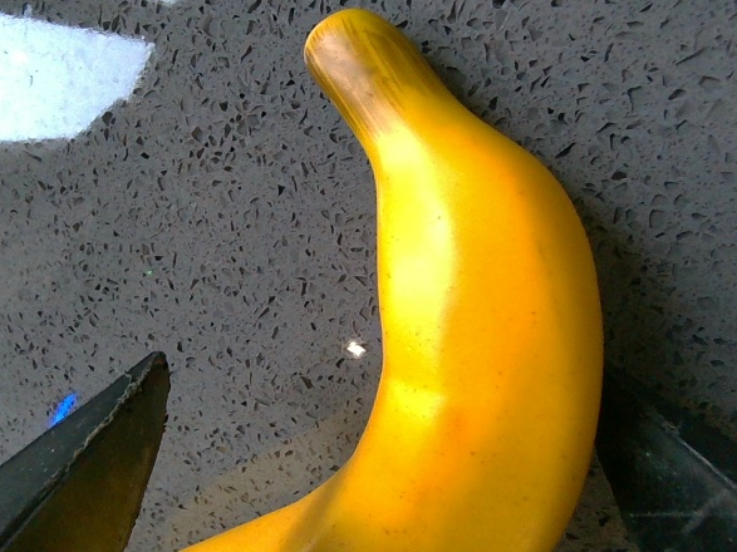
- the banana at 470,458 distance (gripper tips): 3.0 cm
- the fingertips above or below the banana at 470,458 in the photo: above
